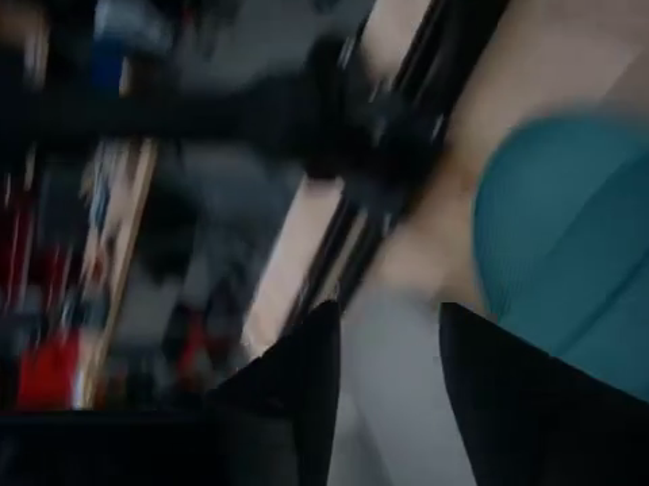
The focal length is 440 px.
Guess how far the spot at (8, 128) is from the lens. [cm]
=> About 30.8 cm
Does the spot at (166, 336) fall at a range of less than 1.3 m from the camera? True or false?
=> False
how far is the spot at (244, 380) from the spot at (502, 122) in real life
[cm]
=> About 36.5 cm
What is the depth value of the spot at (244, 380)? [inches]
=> About 2.6 in
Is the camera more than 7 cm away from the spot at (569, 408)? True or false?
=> False
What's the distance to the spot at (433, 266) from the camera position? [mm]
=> About 407 mm
